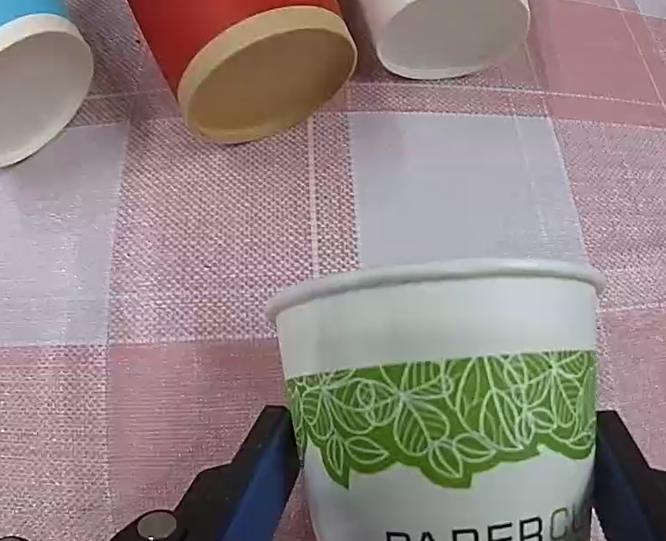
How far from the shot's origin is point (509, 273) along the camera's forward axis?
0.08 m

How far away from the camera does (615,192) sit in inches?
7.03

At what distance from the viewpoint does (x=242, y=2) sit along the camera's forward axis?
13.1cm

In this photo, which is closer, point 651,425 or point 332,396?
point 332,396

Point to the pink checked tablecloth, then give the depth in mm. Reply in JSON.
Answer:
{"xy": [96, 339], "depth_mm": 151}

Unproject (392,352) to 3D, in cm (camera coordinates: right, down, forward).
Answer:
(0.9, 1.3, 8.5)

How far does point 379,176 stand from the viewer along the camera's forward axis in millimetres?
175

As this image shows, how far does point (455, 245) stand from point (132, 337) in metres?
0.10

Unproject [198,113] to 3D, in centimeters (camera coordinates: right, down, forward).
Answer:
(-3.9, -4.4, 14.9)

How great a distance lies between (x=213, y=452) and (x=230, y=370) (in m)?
0.02

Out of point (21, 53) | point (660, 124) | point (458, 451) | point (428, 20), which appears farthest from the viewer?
point (660, 124)

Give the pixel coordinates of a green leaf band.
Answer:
[455, 474]

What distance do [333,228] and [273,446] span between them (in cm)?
8.1

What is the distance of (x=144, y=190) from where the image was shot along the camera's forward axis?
0.17 metres

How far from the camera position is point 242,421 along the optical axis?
0.14m

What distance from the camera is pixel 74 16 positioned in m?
0.20

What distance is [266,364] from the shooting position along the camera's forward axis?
15.1 centimetres

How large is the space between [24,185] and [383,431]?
0.15 meters

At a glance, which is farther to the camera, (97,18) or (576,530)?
(97,18)
